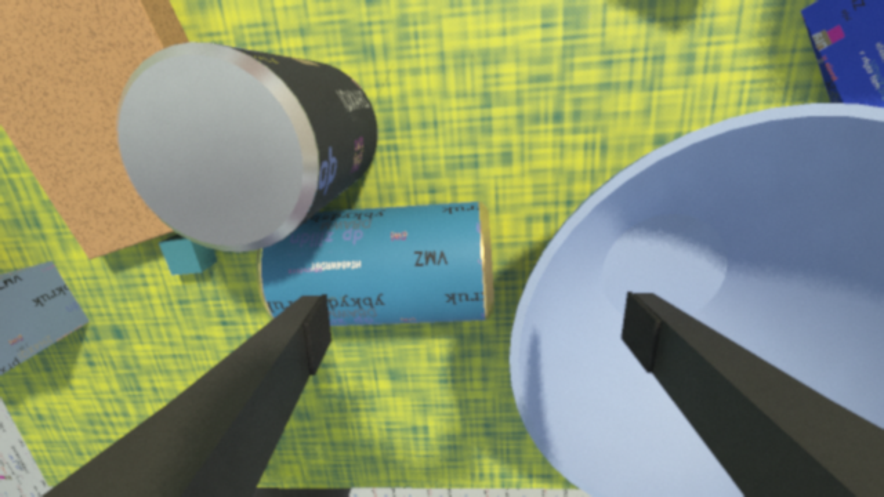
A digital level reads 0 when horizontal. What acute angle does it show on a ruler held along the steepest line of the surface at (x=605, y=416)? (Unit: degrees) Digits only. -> 57
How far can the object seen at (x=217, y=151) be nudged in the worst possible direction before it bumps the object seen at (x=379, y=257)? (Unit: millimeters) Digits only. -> 6
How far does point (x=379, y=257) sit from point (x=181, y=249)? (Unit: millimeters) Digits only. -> 143
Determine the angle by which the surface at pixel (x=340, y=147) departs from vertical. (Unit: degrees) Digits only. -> 0
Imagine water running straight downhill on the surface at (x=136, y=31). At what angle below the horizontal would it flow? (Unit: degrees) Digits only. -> 0
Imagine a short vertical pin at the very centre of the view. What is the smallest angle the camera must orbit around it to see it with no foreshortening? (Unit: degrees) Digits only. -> 69
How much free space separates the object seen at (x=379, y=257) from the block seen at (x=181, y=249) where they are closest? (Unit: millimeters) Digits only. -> 61
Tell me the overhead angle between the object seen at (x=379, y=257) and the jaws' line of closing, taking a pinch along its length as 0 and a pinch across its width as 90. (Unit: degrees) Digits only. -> 4
